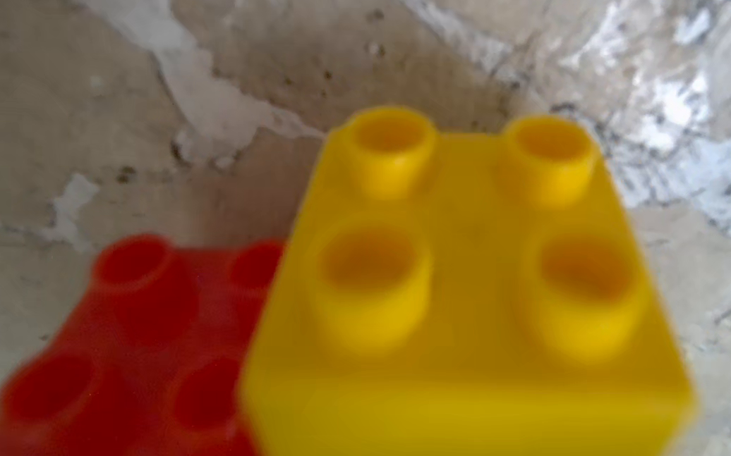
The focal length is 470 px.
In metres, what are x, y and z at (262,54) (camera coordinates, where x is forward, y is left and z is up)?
(0.067, 0.013, 0.022)

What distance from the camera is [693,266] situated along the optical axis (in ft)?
0.241

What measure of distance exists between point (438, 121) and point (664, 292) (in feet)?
0.166

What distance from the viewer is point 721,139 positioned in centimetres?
6.1

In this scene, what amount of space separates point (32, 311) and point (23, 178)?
1.14 inches

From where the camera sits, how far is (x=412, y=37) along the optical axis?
0.062 m

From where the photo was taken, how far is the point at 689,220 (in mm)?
69

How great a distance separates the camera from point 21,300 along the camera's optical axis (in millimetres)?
100

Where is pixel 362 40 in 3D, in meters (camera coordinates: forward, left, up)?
(0.063, 0.000, 0.023)

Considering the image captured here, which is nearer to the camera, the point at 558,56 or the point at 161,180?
the point at 558,56

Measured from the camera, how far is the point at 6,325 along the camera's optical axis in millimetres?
104

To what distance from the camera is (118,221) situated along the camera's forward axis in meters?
0.086

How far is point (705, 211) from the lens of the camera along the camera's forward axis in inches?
2.67

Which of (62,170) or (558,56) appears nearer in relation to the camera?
(558,56)

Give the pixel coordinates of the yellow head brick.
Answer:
[463,318]

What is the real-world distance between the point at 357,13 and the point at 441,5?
11 mm

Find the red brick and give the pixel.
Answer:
(104, 390)
